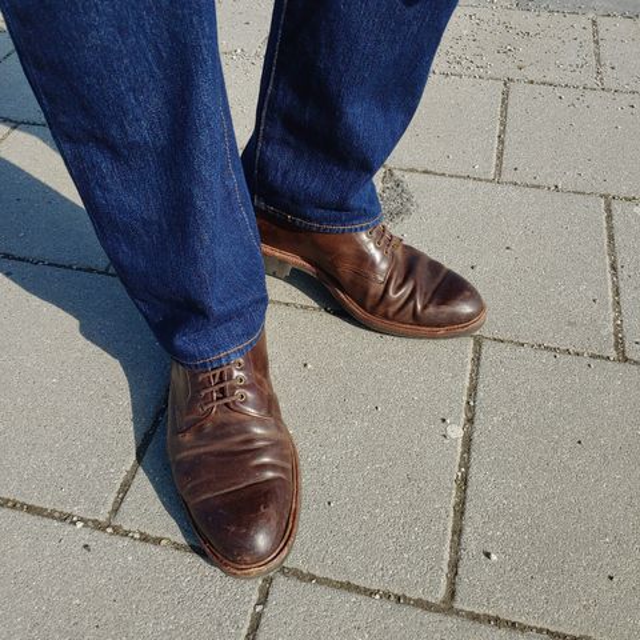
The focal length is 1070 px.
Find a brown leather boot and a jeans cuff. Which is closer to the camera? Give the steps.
Brown leather boot: at (234, 462), depth: about 93.1 cm
Jeans cuff: at (322, 226), depth: about 105.9 cm
Depths: 93.1 < 105.9
Closer: brown leather boot
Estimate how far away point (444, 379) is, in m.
1.056
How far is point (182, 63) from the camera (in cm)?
76.9
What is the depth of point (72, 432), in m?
1.006
